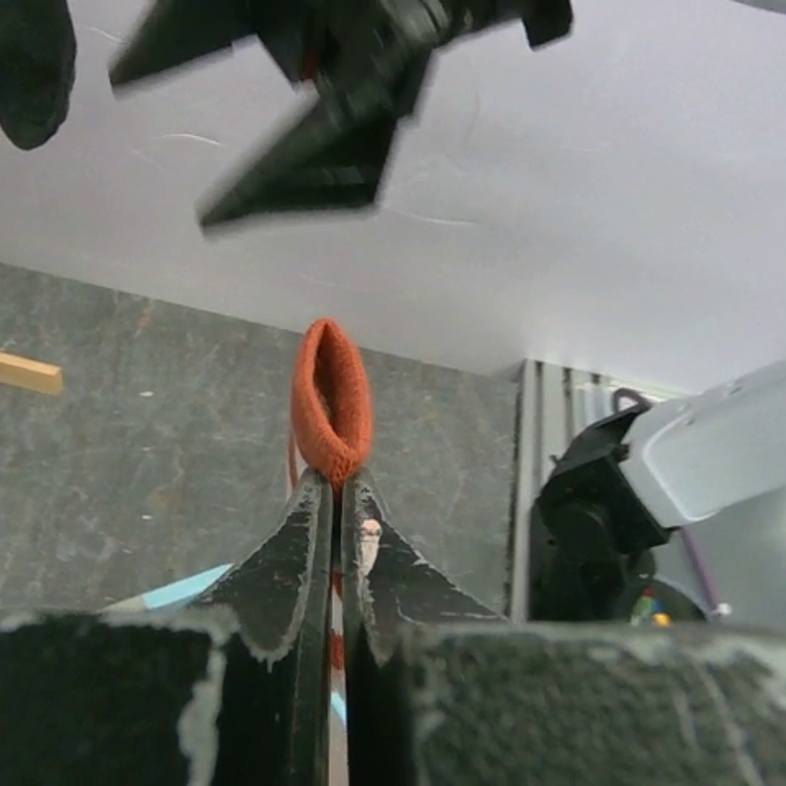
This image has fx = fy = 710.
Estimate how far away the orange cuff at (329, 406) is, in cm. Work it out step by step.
Actual span ~ 1.8 cm
Endpoints: (290, 406), (372, 406)
Span in pixels = 372 - 290 = 82 px
Depth = focal length * actual span / span in pixels = 710 * 1.8 / 82 = 15.6 cm
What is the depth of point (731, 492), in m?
0.373
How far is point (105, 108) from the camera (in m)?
0.674
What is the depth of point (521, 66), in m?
0.584
